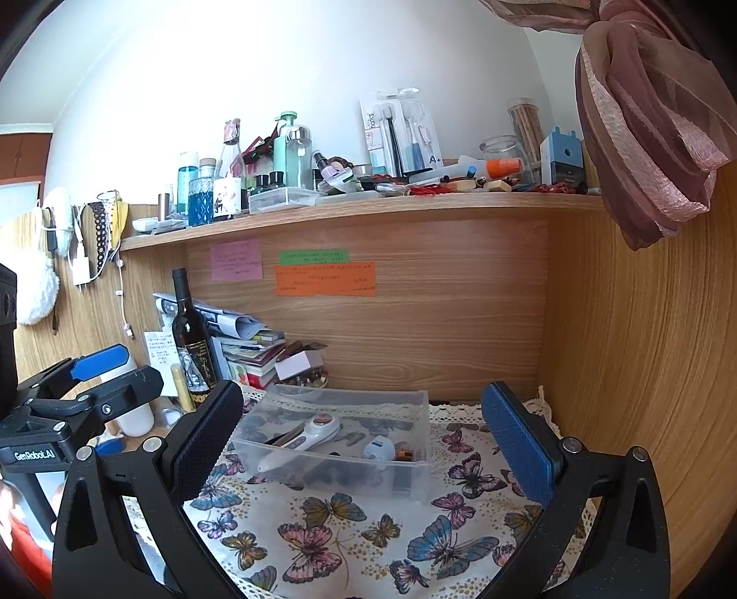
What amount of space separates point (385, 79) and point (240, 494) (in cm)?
74.2

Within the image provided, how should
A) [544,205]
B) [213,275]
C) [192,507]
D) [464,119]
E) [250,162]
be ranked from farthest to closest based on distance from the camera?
[213,275], [250,162], [464,119], [192,507], [544,205]

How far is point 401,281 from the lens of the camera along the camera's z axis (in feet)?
1.66

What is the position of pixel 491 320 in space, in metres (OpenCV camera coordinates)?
(0.235, 0.026, 0.478)

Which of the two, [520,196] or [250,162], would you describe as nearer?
[520,196]

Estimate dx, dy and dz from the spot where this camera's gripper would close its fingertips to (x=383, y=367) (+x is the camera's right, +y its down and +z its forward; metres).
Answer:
(0.042, 0.084, 0.423)

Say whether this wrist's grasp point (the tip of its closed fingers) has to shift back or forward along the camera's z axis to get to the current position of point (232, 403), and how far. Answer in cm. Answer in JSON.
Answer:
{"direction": "back", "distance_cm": 3.2}

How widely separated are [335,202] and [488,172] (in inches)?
6.97

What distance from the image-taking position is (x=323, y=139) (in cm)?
49.1

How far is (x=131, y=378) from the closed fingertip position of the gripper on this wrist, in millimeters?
121

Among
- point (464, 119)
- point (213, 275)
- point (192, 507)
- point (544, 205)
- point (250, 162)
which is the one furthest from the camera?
point (213, 275)

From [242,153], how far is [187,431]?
0.55 m

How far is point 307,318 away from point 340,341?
0.08 m

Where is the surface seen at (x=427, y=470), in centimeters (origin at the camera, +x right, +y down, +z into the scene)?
(7.2, 18.2, 27.1)

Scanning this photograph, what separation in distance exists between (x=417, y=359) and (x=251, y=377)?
12.63 inches

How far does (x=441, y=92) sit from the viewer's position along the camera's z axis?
0.41m

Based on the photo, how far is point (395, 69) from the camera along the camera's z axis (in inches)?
16.51

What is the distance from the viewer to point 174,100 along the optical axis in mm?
533

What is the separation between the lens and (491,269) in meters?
0.46

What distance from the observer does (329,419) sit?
417mm

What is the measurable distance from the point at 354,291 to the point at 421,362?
187 mm

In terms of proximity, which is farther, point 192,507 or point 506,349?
point 506,349

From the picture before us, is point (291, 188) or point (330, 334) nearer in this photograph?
point (291, 188)

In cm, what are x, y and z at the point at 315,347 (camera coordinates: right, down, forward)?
(-9.3, 8.4, 56.5)

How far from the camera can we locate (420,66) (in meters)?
0.41

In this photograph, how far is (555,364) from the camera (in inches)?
14.88

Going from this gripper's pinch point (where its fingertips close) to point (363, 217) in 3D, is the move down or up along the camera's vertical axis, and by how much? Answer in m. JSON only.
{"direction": "up", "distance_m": 0.136}
